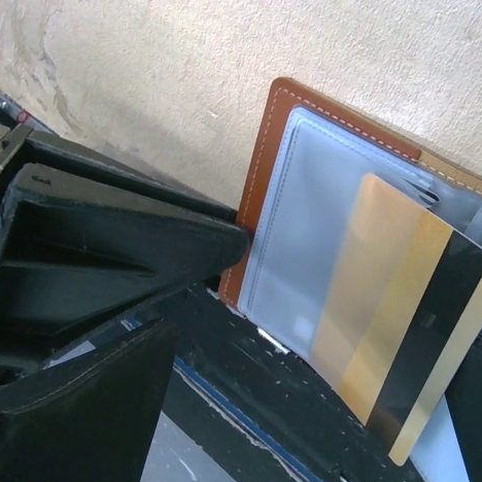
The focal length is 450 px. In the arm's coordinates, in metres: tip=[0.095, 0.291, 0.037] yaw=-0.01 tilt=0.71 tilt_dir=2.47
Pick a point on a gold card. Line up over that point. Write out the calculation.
Gold card: pixel (419, 282)
Where the gripper would land: (329, 310)
Offset right in the picture ≈ 0.034 m
Offset up in the picture ≈ 0.023 m
Picture right, in the arm's axes = (cos(yaw), sin(yaw)) = (cos(-0.01), sin(-0.01)) = (1.000, -0.010)
Picture up, in the arm's axes = (-sin(yaw), cos(yaw)) = (0.010, 1.000)
Move = offset right * picture right + offset up * picture up = 0.034 * (1.000, -0.010) + 0.023 * (0.010, 1.000) = (0.034, 0.023) m
Target = tip + move = (0.095, 0.291) + (0.034, 0.023) = (0.129, 0.314) m
Distance to move = sqrt(0.034^2 + 0.023^2) = 0.041 m
Lined up already (within 0.02 m)? 0.041 >= 0.02, so no
